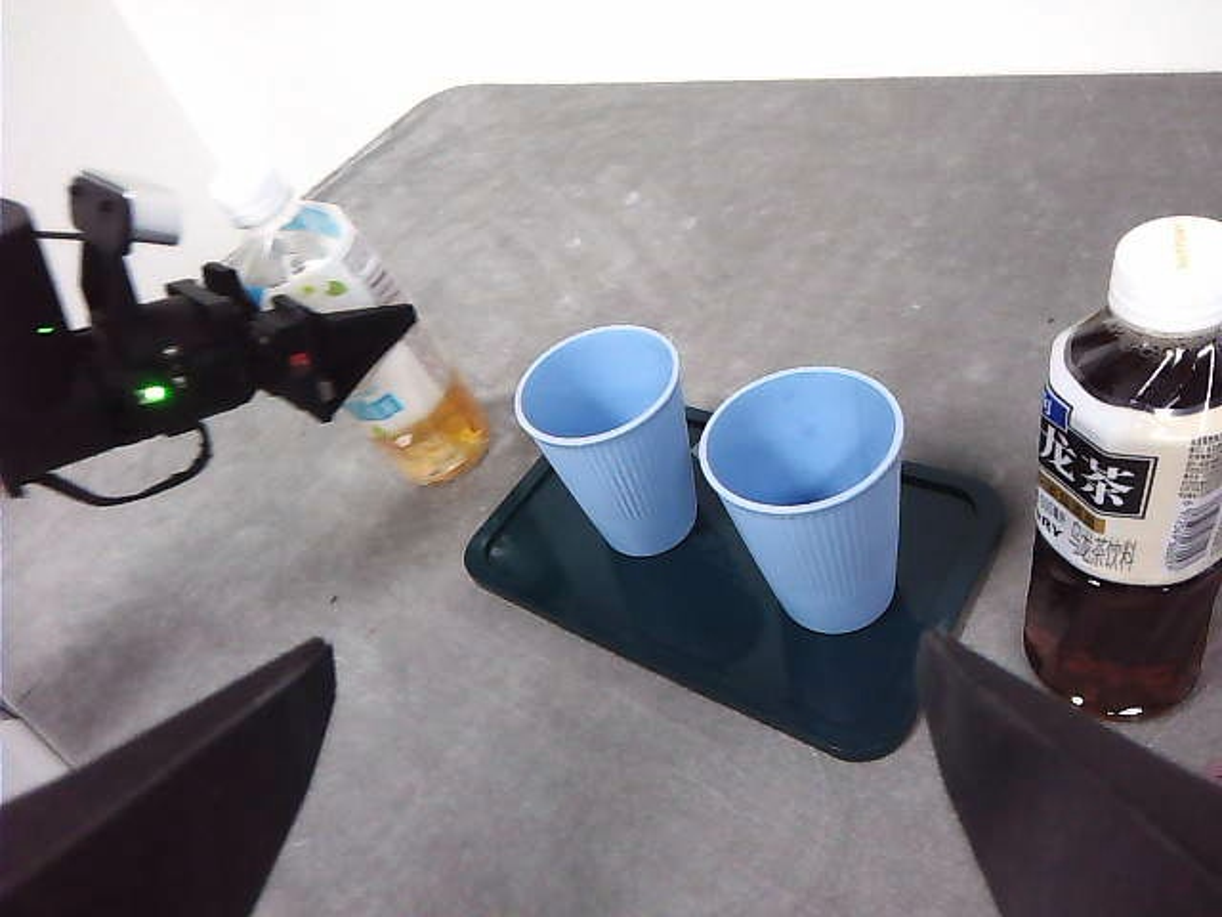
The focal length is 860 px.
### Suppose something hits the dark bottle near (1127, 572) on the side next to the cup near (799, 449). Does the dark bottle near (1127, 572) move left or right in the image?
right

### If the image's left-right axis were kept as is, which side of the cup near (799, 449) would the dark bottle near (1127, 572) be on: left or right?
right

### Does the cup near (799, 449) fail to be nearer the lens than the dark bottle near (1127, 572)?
yes

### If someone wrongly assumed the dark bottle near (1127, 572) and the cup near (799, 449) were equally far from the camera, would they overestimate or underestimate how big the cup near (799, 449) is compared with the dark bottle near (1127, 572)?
underestimate

